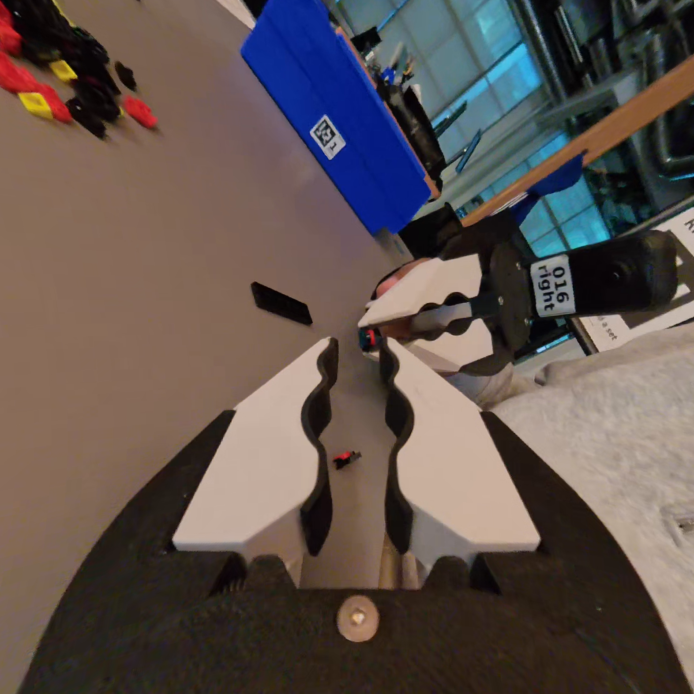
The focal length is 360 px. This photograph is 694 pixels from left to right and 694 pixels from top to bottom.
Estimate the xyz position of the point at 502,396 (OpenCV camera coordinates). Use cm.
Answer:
(16.5, 5.4, 36.3)

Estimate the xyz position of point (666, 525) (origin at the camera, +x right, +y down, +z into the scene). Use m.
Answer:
(0.196, 0.110, 0.198)

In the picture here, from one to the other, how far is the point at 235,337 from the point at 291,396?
0.102m

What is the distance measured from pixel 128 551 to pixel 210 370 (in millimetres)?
109

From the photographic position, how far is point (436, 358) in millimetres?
185

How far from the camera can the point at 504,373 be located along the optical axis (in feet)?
1.179

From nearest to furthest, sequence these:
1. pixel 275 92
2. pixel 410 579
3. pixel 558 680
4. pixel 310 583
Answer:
pixel 558 680 → pixel 310 583 → pixel 410 579 → pixel 275 92

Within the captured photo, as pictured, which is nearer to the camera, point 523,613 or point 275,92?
point 523,613

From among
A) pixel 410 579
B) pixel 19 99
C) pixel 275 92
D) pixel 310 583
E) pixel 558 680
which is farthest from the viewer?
pixel 275 92

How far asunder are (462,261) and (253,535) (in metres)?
0.189

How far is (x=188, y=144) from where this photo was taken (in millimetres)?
257

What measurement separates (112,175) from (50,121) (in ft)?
0.089

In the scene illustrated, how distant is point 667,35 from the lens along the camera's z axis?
9.661ft

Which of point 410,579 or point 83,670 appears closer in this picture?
point 83,670

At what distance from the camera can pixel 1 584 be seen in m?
0.082

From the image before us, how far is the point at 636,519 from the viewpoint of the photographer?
8.22 inches

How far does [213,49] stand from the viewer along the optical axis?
1.295 ft

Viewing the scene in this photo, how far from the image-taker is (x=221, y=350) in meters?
0.177

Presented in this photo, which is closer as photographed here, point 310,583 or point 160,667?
point 160,667

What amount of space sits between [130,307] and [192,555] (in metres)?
0.120

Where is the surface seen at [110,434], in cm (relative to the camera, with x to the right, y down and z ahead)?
(-7.6, 2.9, 11.8)

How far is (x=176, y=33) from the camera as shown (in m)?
0.340
